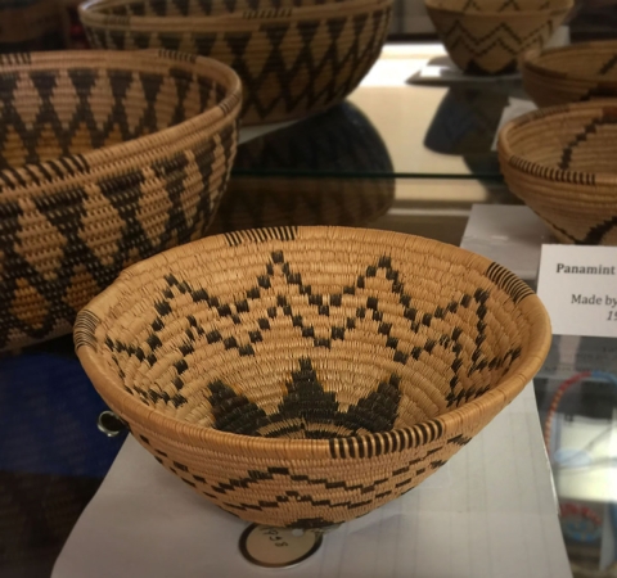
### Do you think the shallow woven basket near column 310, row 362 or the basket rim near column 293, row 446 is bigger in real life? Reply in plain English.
Comparing the real dimensions of the shallow woven basket near column 310, row 362 and the basket rim near column 293, row 446, the bigger is the shallow woven basket.

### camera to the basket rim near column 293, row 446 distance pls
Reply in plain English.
The basket rim near column 293, row 446 has a depth from the camera of 39.6 centimetres.

